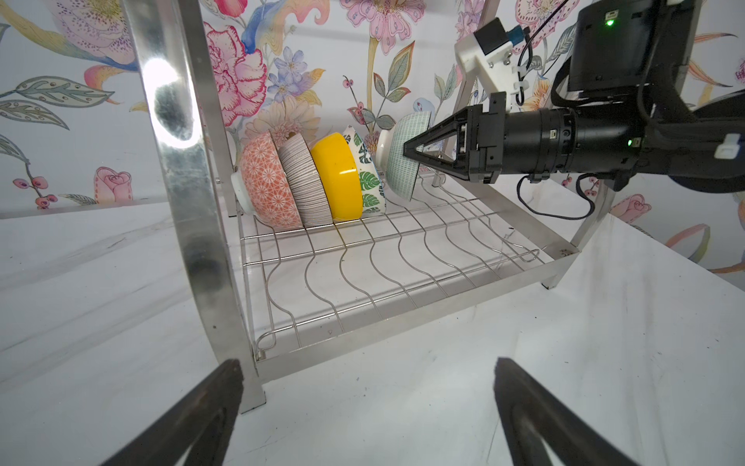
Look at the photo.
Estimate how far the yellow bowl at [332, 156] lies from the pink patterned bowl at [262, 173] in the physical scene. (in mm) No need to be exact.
79 millimeters
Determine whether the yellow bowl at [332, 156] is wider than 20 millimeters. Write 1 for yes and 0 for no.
1
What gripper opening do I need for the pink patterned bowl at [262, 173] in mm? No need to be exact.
45 millimeters
